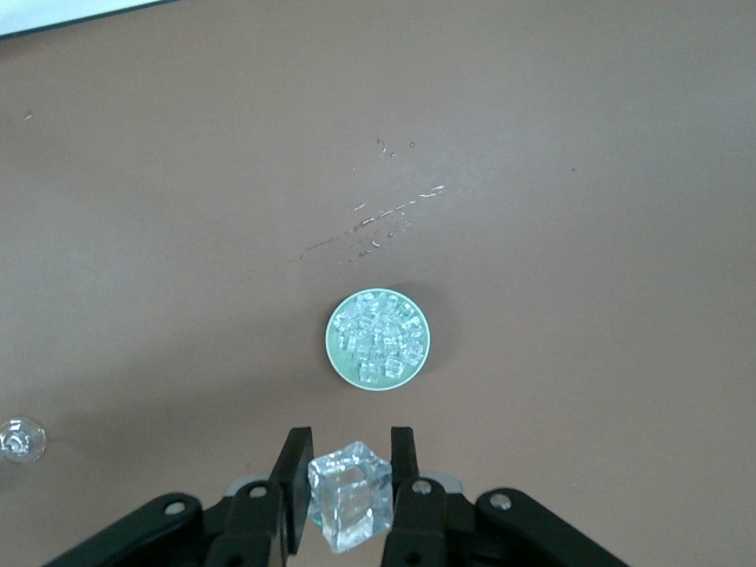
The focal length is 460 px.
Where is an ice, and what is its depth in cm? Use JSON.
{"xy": [350, 478], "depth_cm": 14.9}
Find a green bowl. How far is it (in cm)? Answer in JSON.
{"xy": [347, 369], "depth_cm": 60.7}
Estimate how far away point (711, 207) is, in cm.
62.5
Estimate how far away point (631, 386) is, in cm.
65.3
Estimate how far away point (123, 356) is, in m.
0.645
